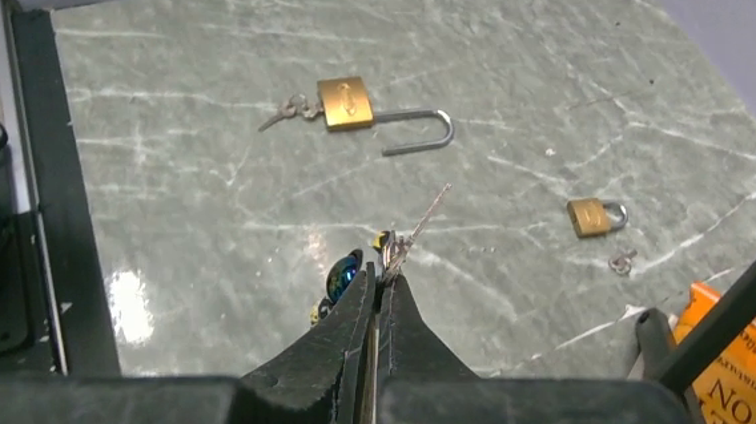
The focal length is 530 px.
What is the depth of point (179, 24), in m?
0.555
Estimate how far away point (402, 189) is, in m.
0.497
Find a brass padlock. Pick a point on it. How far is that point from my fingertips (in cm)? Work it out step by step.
Where the fingertips would meet: at (380, 287), depth ≈ 14.9 cm
Brass padlock: at (592, 218), depth ≈ 49.8 cm
Ahead = object depth - fingertip depth = 49.8 - 14.9 = 34.9 cm
Right of the fingertips ≈ 18.9 cm
Down from the fingertips ≈ -2.2 cm
Straight-line distance = √(ahead² + right² + down²) = √(34.9² + 18.9² + (-2.2)²) = 39.7 cm
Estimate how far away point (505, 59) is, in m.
0.595
